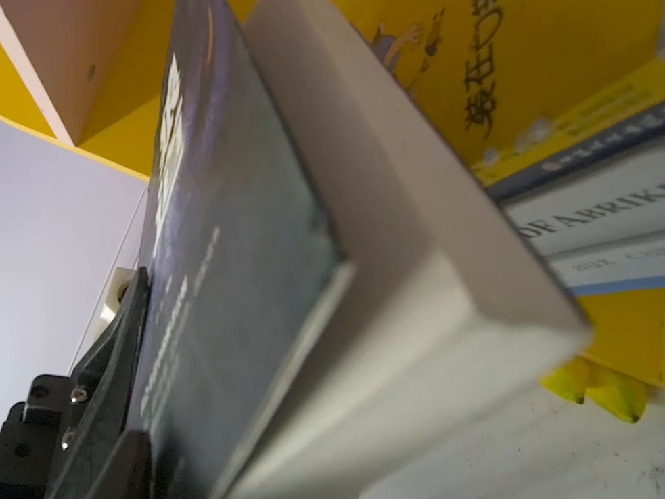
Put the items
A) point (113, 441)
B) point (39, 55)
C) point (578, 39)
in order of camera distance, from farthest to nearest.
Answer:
point (39, 55) > point (113, 441) > point (578, 39)

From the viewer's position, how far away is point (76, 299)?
645mm

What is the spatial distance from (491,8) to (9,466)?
9.19 inches

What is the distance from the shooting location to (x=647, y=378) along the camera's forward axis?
0.356 m

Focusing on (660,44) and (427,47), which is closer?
(660,44)

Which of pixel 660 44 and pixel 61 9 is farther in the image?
pixel 61 9

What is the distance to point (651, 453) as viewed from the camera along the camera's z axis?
1.190ft

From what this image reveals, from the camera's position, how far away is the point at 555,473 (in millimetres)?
420

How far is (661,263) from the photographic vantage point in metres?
0.193

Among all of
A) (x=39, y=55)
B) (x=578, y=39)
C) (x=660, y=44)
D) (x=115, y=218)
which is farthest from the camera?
(x=115, y=218)

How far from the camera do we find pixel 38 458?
0.166m

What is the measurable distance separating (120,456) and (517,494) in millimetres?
429

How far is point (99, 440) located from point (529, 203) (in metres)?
0.162

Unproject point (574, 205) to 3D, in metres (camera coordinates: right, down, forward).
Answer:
(0.071, -0.014, 0.167)

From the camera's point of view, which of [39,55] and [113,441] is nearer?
[113,441]

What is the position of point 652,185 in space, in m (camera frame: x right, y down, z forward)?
(0.081, -0.017, 0.147)

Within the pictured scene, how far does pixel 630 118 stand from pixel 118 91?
0.259 m

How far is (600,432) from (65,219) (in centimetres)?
67.4

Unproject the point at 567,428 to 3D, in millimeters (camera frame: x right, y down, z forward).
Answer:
(166, 121, 422)

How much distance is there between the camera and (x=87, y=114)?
0.254 metres

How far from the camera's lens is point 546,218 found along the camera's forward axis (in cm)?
18.1

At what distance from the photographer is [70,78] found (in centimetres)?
21.1

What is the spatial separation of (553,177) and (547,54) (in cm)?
3.4
